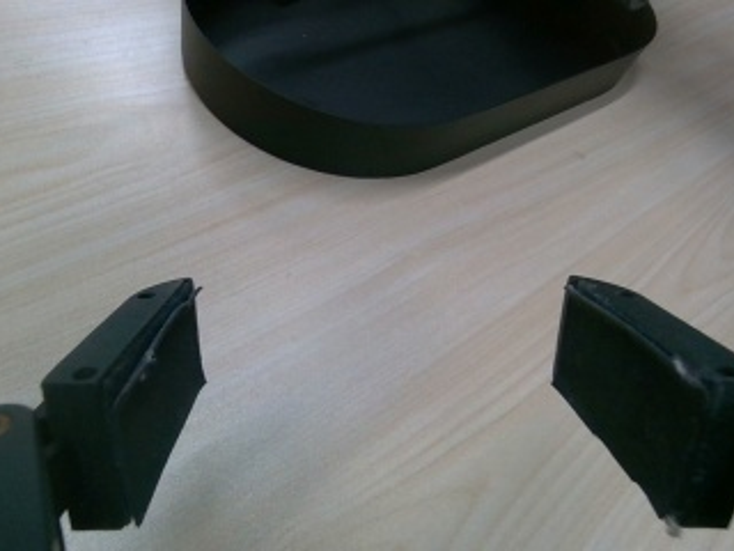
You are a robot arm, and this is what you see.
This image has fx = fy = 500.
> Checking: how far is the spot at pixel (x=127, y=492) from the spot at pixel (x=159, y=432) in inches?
0.5
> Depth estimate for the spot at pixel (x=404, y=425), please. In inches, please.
6.2
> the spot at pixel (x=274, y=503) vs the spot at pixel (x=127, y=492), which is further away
spot at pixel (x=274, y=503)
